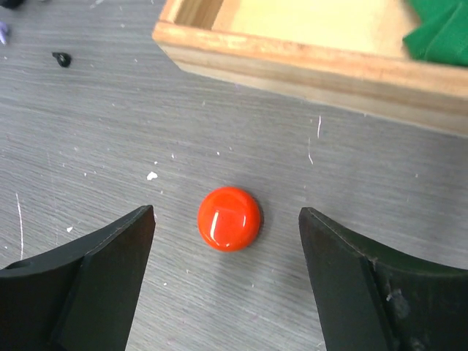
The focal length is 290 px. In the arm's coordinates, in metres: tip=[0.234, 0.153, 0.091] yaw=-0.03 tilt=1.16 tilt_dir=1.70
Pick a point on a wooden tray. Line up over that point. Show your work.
Wooden tray: pixel (335, 53)
Spot straight below the gripper: (258, 224)
Gap right in the image: about 0.062 m
Gap up in the image: about 0.099 m
Image right, in the arm's axes = (cos(yaw), sin(yaw)) = (cos(-0.03), sin(-0.03)) = (1.000, -0.030)
Image up, in the arm's axes = (-sin(yaw), cos(yaw)) = (0.030, 1.000)
Move = gap right * image right + gap up * image up = 0.062 * (1.000, -0.030) + 0.099 * (0.030, 1.000) = (0.065, 0.097) m
Target = tip + move = (0.234, 0.153) + (0.065, 0.097) = (0.299, 0.250) m
Distance to move = sqrt(0.065^2 + 0.097^2) = 0.117 m
Lined up to begin with (within 0.02 m)? 0.117 >= 0.02, so no
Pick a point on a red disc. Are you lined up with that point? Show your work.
Red disc: pixel (228, 212)
Spot straight below the gripper: (258, 224)
Gap right in the image: about -0.020 m
Gap up in the image: about 0.008 m
Image right, in the arm's axes = (cos(yaw), sin(yaw)) = (cos(-0.03), sin(-0.03)) = (1.000, -0.030)
Image up, in the arm's axes = (-sin(yaw), cos(yaw)) = (0.030, 1.000)
Move = gap right * image right + gap up * image up = -0.020 * (1.000, -0.030) + 0.008 * (0.030, 1.000) = (-0.020, 0.009) m
Target = tip + move = (0.234, 0.153) + (-0.020, 0.009) = (0.214, 0.162) m
Distance to move = sqrt((-0.020)^2 + 0.009^2) = 0.022 m
Lined up (within 0.02 m)? 0.022 >= 0.02, so no
